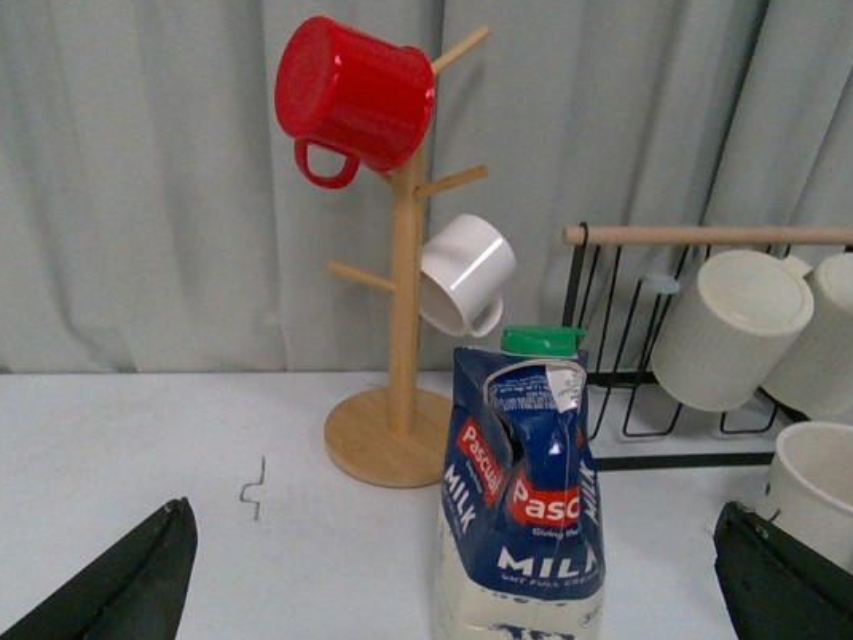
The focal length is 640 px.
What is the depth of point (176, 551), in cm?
9.1
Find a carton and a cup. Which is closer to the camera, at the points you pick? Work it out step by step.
Carton: at (518, 557), depth ≈ 24.5 cm
Cup: at (351, 94), depth ≈ 33.6 cm
Depths: 24.5 < 33.6
Closer: carton
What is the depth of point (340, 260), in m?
0.53
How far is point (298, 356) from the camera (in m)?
0.60
